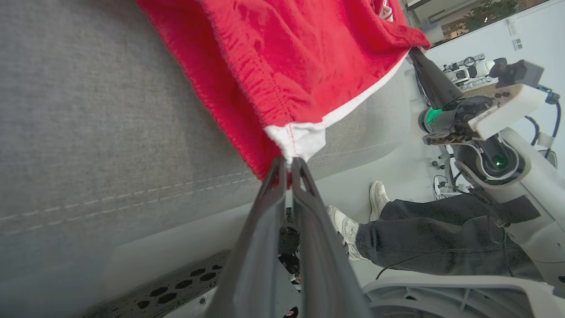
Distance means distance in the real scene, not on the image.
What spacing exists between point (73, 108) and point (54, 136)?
13mm

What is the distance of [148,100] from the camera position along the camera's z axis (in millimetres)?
105

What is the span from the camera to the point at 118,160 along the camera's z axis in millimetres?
96

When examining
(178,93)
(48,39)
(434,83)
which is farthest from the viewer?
(434,83)

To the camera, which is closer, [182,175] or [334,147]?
[182,175]

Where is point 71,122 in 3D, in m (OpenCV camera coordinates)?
(-0.085, -0.012, 0.084)

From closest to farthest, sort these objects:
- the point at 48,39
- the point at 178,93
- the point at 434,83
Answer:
the point at 48,39, the point at 178,93, the point at 434,83

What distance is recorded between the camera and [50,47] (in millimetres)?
79

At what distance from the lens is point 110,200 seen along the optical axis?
95 mm

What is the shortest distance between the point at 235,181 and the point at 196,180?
29mm

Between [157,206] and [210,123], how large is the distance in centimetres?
5.4

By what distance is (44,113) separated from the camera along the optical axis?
0.08 m

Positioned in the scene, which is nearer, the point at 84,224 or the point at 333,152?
the point at 84,224

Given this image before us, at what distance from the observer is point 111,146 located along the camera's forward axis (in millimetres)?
94

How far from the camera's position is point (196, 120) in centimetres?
12.3

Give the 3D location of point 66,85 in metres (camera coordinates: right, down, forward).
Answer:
(-0.087, -0.027, 0.083)

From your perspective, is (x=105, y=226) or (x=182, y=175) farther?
(x=182, y=175)

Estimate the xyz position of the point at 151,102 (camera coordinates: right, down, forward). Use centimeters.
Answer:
(-6.5, -2.4, 10.6)

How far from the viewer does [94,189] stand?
0.296 feet

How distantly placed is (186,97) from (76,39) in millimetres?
50

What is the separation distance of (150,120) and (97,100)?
0.87 inches

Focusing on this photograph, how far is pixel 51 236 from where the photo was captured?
82mm

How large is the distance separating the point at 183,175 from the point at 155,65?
0.06 meters
